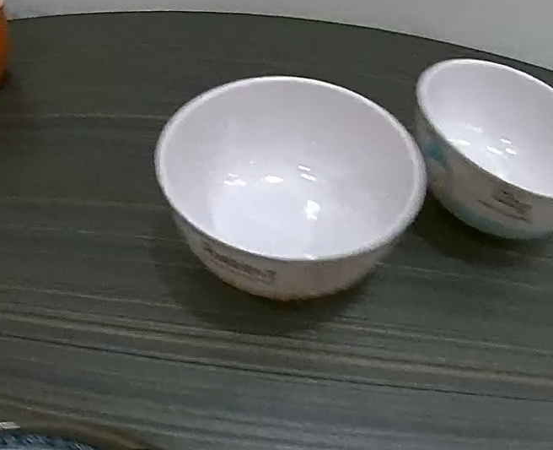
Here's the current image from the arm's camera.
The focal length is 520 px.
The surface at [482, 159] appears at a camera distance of 11.4 inches.
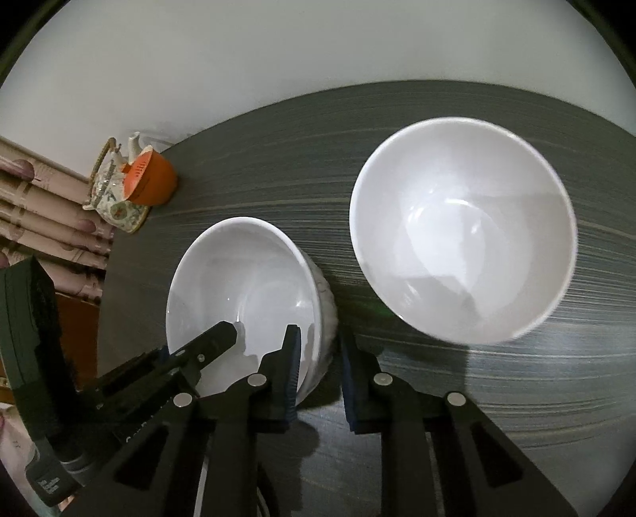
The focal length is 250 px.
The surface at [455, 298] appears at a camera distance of 4.9 inches.
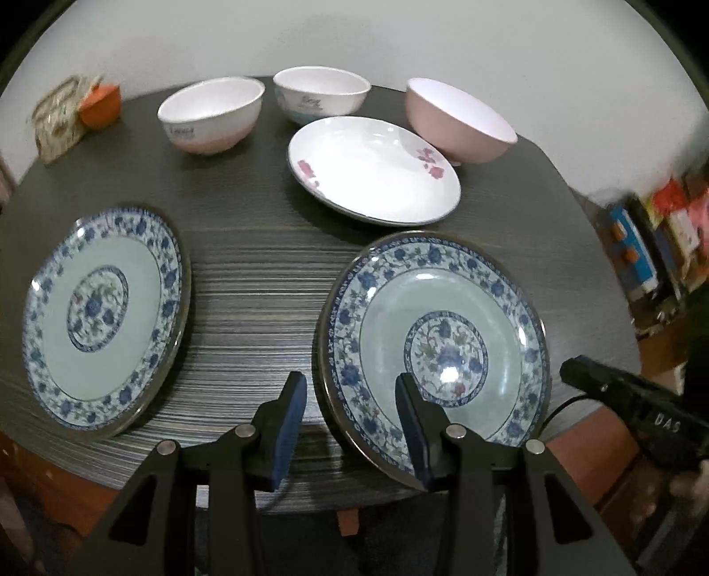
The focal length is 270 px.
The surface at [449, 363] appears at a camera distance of 7.2 inches.
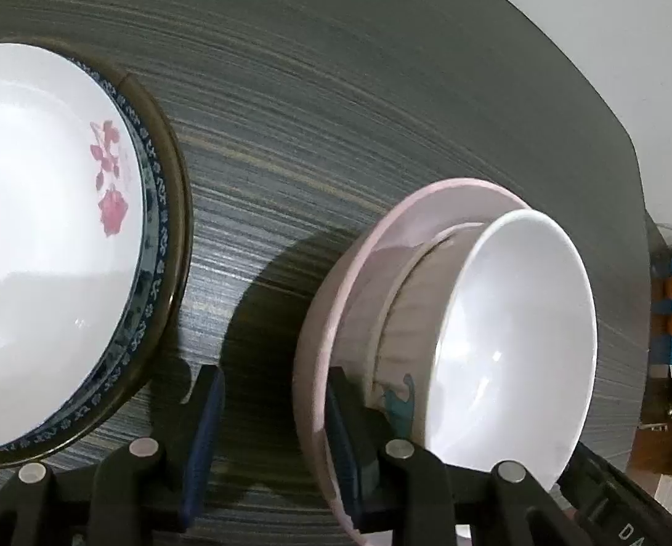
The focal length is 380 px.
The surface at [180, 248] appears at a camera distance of 5.1 inches.
